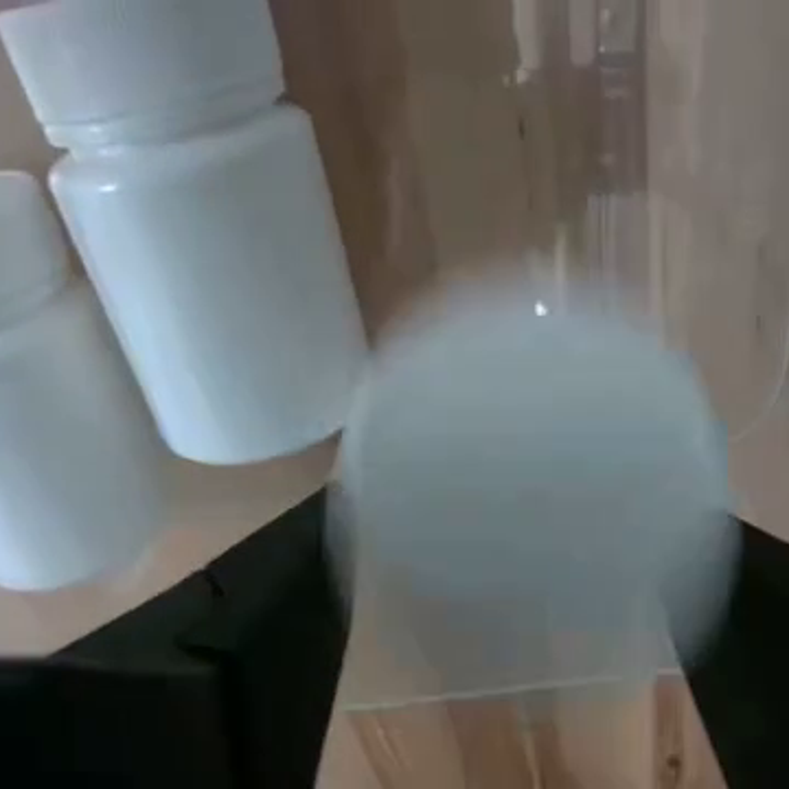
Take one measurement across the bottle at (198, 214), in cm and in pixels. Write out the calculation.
Physical span: about 3.7 cm
Opposite edges: (81, 254), (322, 173)
Span in the image = sqrt((322 - 81)^2 + (254 - 173)^2) = 254 px
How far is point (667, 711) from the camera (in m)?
0.237
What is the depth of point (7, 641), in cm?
20.3
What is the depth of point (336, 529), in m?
0.091
